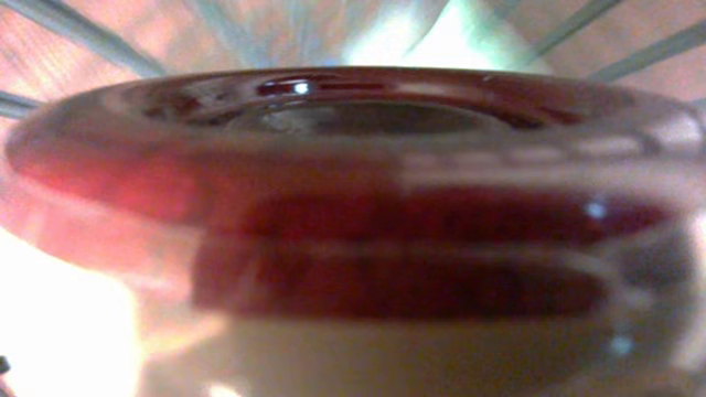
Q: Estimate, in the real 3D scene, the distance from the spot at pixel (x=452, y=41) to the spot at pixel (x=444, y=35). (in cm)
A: 0.8cm
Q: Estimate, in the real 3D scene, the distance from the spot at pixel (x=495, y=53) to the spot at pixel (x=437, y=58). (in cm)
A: 4.3cm
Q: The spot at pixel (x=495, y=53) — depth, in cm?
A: 26.9cm
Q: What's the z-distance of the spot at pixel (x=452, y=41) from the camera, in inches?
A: 10.9in
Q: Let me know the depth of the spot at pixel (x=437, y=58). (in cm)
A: 28.0cm
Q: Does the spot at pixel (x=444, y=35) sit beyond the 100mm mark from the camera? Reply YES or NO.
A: YES
